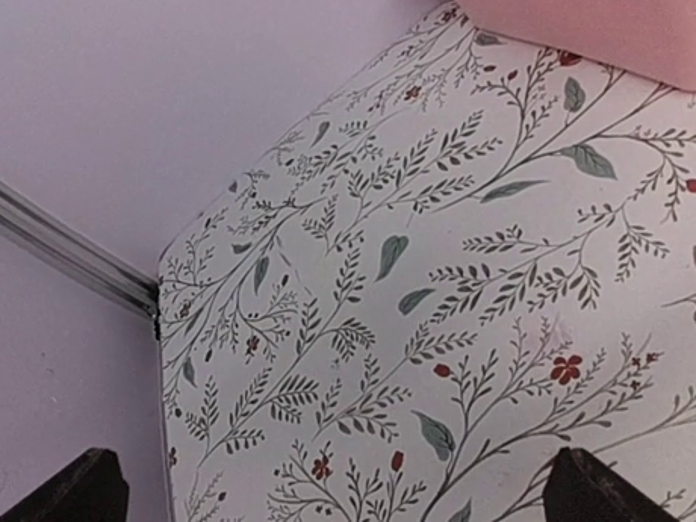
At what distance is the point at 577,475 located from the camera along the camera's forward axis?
0.282ft

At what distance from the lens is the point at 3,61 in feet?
1.13

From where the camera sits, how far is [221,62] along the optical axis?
409 mm

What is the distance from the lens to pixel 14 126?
382 mm

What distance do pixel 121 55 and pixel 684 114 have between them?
1.343 feet

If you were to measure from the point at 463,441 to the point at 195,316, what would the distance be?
26.3cm

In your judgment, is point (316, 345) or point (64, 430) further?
point (64, 430)

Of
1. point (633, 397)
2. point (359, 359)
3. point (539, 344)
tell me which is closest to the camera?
point (633, 397)

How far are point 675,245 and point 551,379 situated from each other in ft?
0.27

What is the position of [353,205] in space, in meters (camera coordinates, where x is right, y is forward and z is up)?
(0.004, 0.359, 0.039)

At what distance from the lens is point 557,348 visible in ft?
0.72

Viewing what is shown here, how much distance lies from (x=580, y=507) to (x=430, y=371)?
175mm

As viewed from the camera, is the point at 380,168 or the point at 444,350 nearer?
the point at 444,350

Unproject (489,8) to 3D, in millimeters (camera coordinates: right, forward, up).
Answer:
(98, 314, 171)

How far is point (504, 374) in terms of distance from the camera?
23.1cm

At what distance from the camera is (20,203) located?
0.42 m

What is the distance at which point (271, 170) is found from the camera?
45.3cm

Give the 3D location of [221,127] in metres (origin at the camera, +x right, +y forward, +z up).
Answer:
(-0.115, 0.448, 0.120)

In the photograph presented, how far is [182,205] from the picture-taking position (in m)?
0.49

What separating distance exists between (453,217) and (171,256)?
1.012ft

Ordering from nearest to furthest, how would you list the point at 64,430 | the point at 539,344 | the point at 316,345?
the point at 539,344 < the point at 316,345 < the point at 64,430

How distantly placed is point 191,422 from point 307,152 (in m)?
0.24

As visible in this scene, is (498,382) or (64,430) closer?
(498,382)
